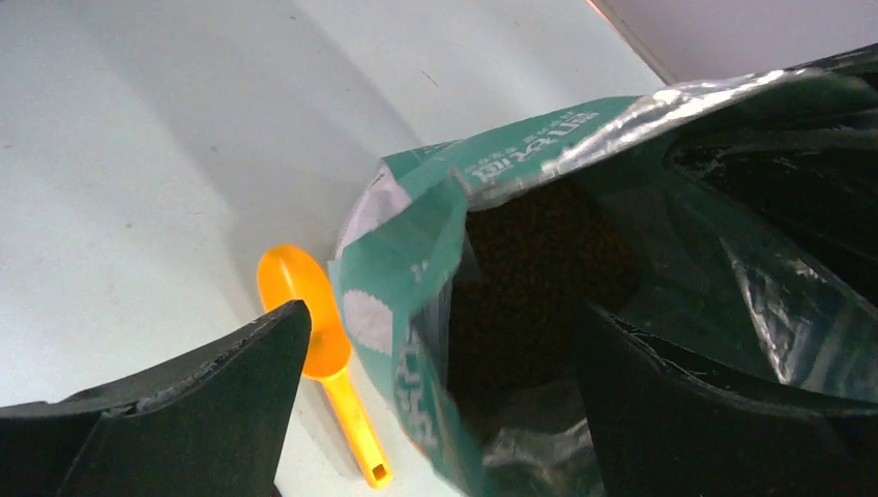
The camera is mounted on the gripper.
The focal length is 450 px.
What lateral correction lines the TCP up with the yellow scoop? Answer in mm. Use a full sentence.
The arm's lateral step to align the jaws with the yellow scoop is 133 mm left.
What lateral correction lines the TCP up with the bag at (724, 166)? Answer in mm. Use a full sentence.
The arm's lateral step to align the jaws with the bag at (724, 166) is 80 mm right.
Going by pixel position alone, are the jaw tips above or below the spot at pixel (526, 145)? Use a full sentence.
The jaw tips appear below the spot at pixel (526, 145) in the photo.
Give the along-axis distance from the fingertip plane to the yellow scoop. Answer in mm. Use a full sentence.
The forward distance from the fingertips along the gripper's pointing direction to the yellow scoop is 155 mm.
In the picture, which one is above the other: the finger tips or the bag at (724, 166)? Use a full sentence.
In the picture, the bag at (724, 166) is above the finger tips.
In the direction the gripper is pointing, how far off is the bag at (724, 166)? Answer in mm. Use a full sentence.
The fingertips would come level with the bag at (724, 166) after a forward move of 15 mm.
